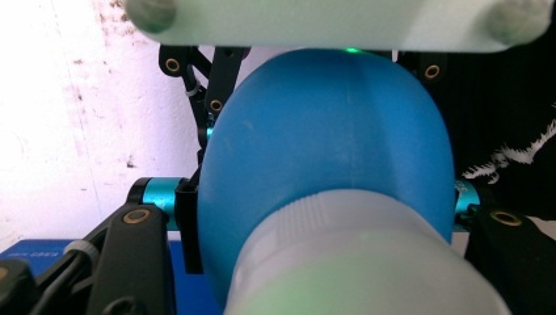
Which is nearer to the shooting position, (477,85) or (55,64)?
(55,64)

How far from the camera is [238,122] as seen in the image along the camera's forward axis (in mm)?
82

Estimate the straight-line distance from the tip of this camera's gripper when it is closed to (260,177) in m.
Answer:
0.040

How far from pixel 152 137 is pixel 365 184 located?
0.250 meters

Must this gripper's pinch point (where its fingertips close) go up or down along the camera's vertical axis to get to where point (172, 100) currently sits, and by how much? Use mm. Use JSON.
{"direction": "up", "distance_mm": 61}

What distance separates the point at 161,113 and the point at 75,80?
8.2 cm

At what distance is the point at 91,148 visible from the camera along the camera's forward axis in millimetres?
278

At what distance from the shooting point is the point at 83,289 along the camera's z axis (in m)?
0.074

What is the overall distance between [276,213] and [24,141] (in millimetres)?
320

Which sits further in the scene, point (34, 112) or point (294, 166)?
point (34, 112)

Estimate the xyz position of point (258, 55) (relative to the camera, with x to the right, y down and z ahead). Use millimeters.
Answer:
(-17, -92, 256)

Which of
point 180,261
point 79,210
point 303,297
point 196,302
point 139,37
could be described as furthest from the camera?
point 79,210

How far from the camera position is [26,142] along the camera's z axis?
27.5 centimetres

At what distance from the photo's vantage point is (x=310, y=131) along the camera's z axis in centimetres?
7.6

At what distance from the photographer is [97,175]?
0.940ft

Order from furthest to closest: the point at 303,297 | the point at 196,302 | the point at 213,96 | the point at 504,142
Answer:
the point at 504,142 → the point at 196,302 → the point at 213,96 → the point at 303,297

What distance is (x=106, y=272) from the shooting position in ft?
0.216

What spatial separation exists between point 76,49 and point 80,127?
7.2 cm

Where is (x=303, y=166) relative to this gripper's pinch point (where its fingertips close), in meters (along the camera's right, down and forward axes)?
(-0.003, -0.005, -0.039)

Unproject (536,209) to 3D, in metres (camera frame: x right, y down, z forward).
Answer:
(0.321, 0.064, 0.351)

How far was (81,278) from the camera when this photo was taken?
0.078 meters

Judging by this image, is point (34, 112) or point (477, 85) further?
point (477, 85)

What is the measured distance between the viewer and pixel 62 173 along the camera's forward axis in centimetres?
28.5

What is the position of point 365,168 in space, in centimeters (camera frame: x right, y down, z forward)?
(2.3, 0.3, 7.5)

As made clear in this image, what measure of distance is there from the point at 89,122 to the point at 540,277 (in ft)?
1.057

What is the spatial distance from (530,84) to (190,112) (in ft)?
1.143

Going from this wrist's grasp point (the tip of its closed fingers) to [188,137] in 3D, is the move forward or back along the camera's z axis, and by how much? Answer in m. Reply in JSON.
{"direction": "forward", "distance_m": 0.164}
